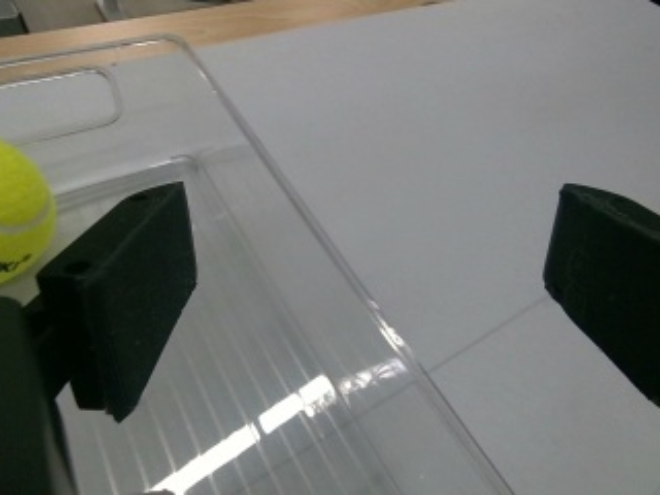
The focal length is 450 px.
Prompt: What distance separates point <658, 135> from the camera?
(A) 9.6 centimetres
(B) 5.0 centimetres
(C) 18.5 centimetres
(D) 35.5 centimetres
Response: (D)

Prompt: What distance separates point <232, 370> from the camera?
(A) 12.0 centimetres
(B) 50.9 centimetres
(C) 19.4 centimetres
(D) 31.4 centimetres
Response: (C)

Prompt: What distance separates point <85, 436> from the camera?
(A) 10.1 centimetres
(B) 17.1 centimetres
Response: (B)

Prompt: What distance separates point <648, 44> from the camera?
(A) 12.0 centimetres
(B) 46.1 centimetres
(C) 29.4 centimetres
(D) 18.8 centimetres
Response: (B)

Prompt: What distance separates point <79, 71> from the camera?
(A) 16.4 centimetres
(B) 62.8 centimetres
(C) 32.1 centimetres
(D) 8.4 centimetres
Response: (C)

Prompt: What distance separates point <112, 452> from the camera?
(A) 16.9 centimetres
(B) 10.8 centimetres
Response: (A)

